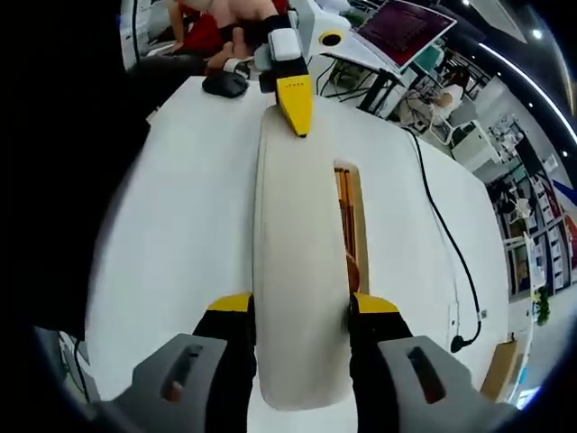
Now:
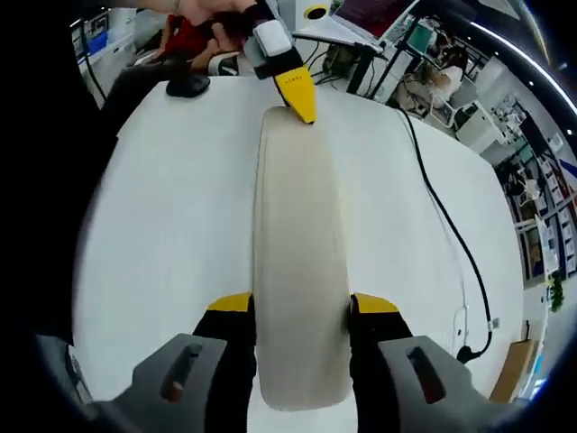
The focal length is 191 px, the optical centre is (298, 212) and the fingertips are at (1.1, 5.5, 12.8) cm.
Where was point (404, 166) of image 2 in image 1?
[408, 181]
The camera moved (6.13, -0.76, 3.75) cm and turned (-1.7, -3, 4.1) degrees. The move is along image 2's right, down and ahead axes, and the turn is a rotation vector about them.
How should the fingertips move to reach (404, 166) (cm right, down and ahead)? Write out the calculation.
Match in image 1: (408, 181)
Lens distortion: too large to triangulate
Depth by eye ≈ 28.3 cm
Right of the camera ≈ 18.1 cm
Down from the camera ≈ -7.8 cm
Offset = (right, down, depth) - fingertips = (18.1, -7.8, 28.3) - (1.1, 5.5, 12.8) = (17.0, -13.3, 15.5) cm
Between the fingers? no
